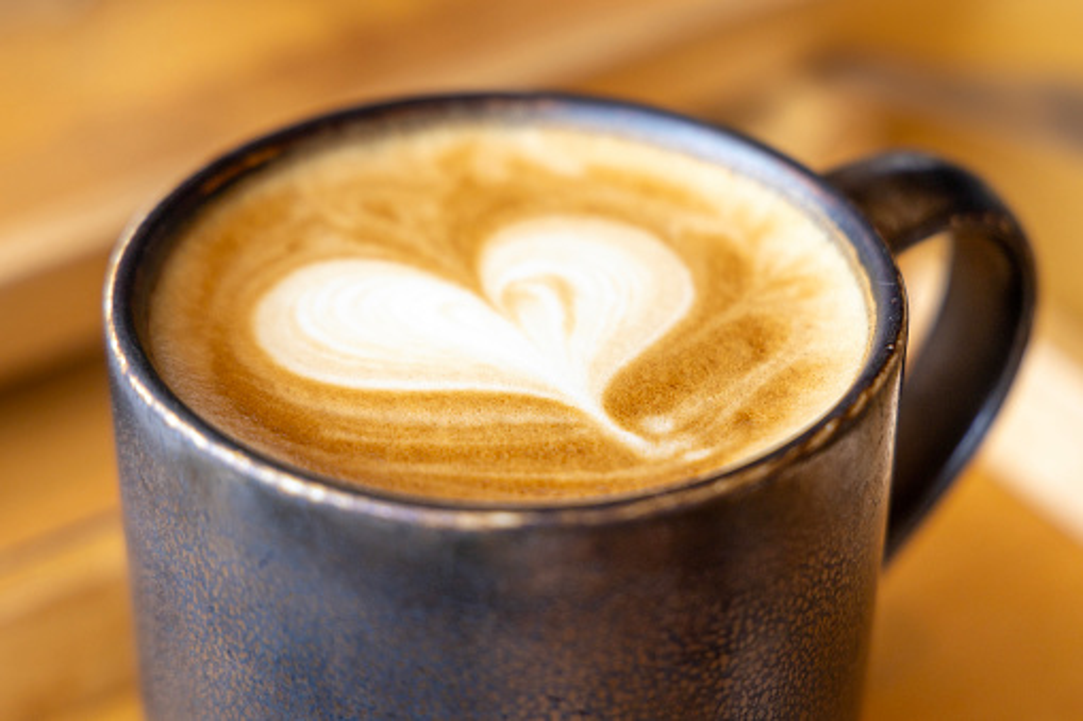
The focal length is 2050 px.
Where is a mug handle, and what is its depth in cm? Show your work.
Location: (958, 326)
Opposite edges: (898, 547), (941, 160)
Span in the image = sqrt((941 - 898)**2 + (547 - 160)**2) = 389 px
Actual span ~ 4.7 cm
Depth = focal length * actual span / span in the image = 2050 * 4.7 / 389 = 24.8 cm
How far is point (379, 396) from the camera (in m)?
0.21
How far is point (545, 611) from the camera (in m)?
0.18
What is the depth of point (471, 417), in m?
0.20
